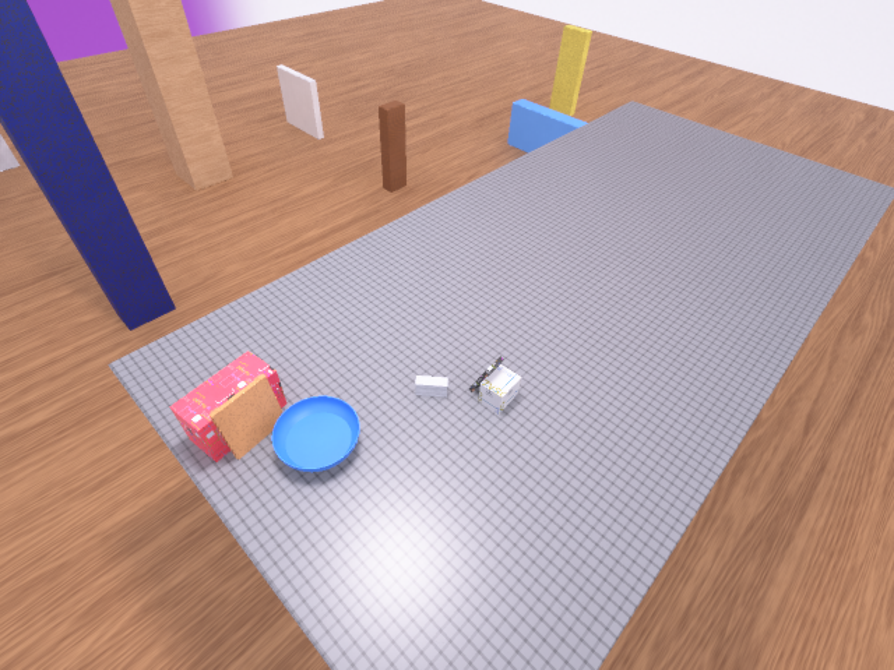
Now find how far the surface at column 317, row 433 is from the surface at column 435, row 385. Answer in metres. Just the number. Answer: 0.191
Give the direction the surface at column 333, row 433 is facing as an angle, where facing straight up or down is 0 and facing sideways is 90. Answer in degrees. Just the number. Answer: 0
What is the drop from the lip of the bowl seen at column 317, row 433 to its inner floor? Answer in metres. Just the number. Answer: 0.024
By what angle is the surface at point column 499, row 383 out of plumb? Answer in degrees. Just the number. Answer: 90
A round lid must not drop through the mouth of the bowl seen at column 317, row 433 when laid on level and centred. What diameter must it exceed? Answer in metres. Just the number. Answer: 0.121
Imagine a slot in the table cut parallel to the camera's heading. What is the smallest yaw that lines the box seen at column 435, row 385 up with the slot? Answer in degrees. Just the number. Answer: 89
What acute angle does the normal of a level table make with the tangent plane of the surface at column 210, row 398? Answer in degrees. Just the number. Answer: 90
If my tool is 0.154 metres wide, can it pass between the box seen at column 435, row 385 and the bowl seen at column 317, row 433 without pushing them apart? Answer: No.
